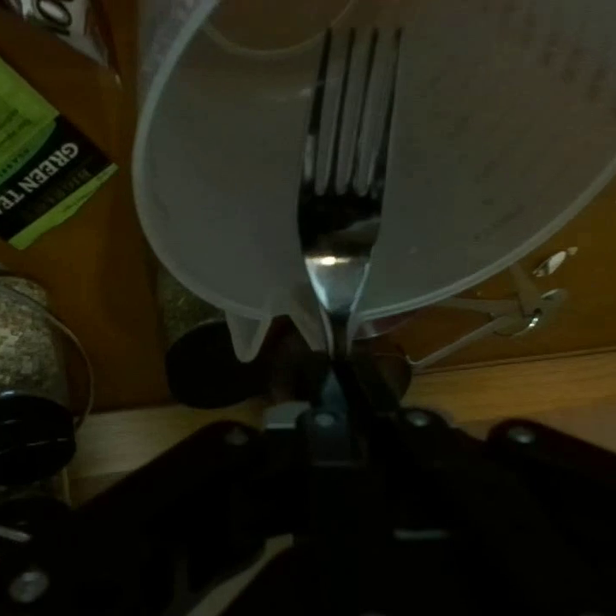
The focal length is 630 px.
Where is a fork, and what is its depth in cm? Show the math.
Position in the image: (337, 212)
Opposite edges: (300, 186), (383, 196)
Span in pixels = √((383 − 300)² + (196 − 186)²) = 84 px
True span ≈ 2.1 cm
Distance = focal length × true span ÷ span in pixels = 630 × 2.1 ÷ 84 = 15.8 cm
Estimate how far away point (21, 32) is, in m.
0.238
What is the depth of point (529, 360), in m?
0.496
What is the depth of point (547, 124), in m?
0.182
